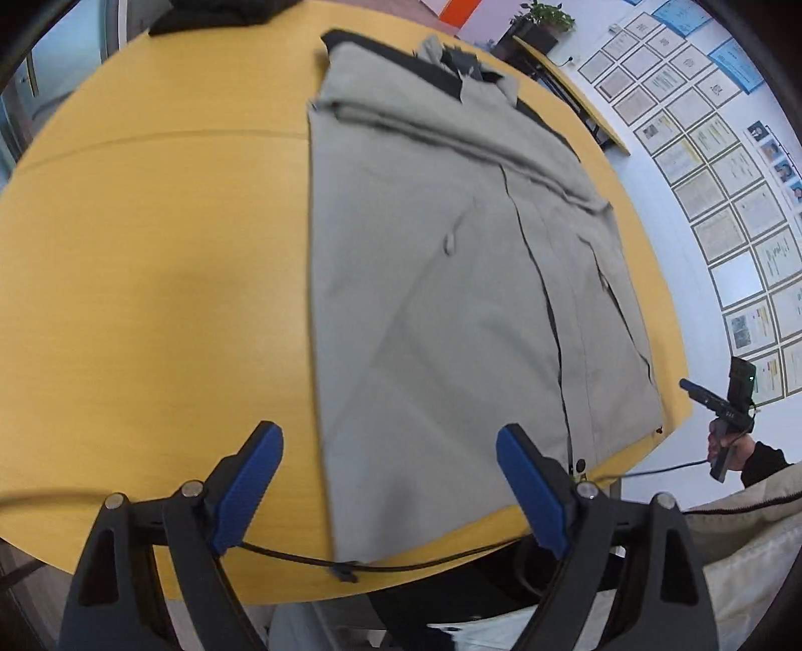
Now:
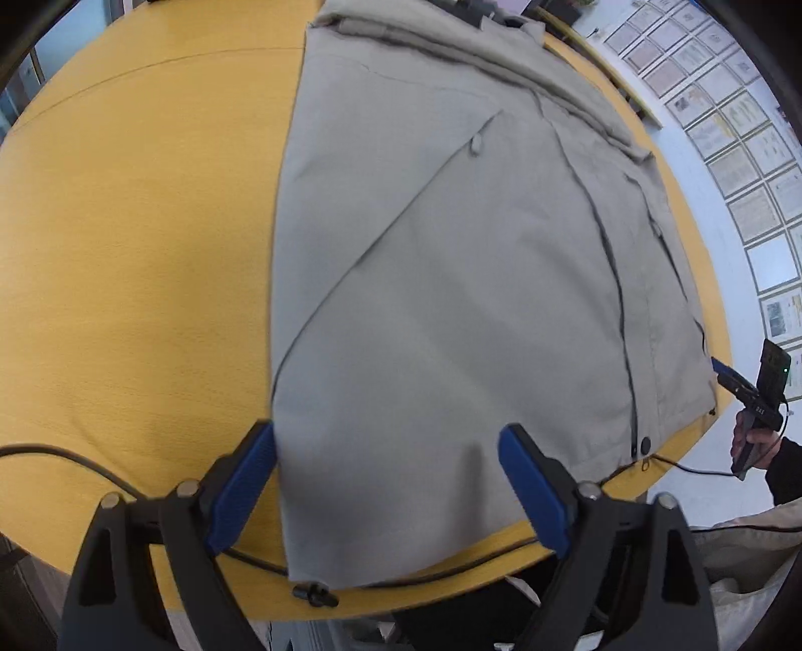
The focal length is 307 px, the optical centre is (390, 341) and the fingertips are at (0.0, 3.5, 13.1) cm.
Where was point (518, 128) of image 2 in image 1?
[485, 214]
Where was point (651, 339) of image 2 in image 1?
[588, 383]
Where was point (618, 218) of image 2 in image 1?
[564, 285]
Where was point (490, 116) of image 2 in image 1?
[462, 211]
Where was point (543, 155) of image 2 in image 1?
[504, 238]
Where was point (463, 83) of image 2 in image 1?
[442, 172]
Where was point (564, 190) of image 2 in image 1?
[519, 268]
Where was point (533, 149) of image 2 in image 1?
[496, 234]
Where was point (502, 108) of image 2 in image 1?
[473, 195]
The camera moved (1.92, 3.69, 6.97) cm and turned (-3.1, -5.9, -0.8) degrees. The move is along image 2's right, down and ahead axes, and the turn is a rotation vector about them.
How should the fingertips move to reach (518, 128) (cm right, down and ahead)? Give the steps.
Same point in image 1: (485, 214)
Lens distortion: too large to triangulate
Depth ≈ 18.9 cm
Right of the camera ≈ 10.4 cm
Down from the camera ≈ -17.3 cm
Offset = (right, down, depth) - fingertips = (10.4, -17.3, 18.9) - (0.0, 3.5, 13.1) = (10.4, -20.8, 5.8) cm
Between the fingers? no
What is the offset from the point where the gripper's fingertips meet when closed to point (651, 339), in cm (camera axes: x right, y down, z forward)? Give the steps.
Same point in image 1: (588, 383)
Lens distortion: too large to triangulate
Depth ≈ 19.6 cm
Right of the camera ≈ 22.9 cm
Down from the camera ≈ -0.2 cm
Offset = (right, down, depth) - fingertips = (22.9, -0.2, 19.6) - (0.0, 3.5, 13.1) = (22.9, -3.7, 6.5) cm
Between the fingers? no
